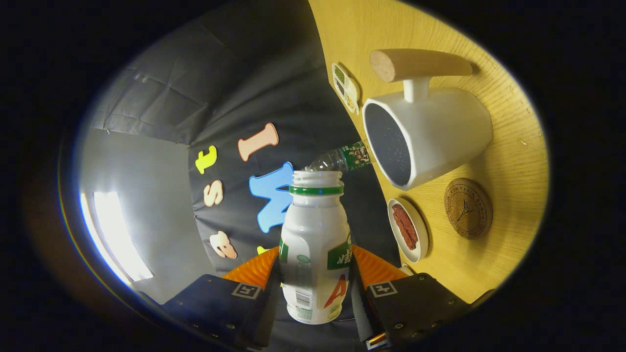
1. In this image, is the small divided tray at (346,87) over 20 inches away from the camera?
No.
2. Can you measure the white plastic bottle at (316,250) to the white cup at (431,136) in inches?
About 4.0 inches.
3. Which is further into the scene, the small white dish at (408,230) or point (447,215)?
The small white dish at (408,230).
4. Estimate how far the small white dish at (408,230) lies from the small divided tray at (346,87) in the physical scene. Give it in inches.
About 17.8 inches.
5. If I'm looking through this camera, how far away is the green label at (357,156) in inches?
About 13.4 inches.
